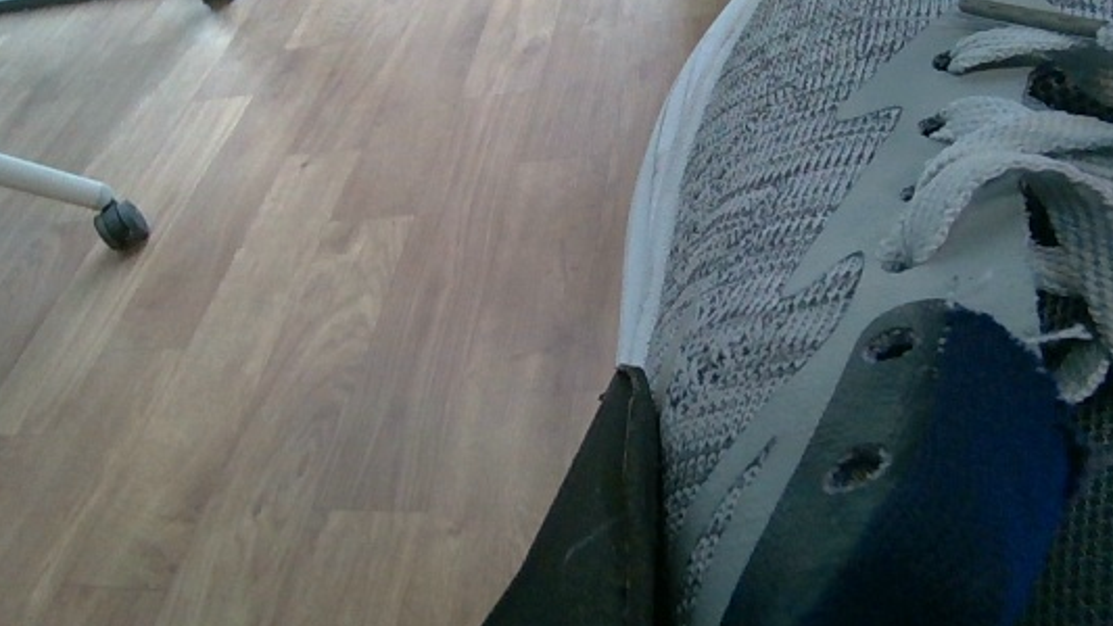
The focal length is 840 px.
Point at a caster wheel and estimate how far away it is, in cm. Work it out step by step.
Location: (122, 224)
Edge pixels: (104, 208), (141, 245)
Size in pixels = sqrt((141 - 104)^2 + (245 - 208)^2) = 52 px
True size: about 6.2 cm
Depth = focal length * true size / size in pixels = 840 * 6.2 / 52 = 100.2 cm
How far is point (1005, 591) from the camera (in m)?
0.06
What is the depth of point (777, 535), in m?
0.06
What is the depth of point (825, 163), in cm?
10.0
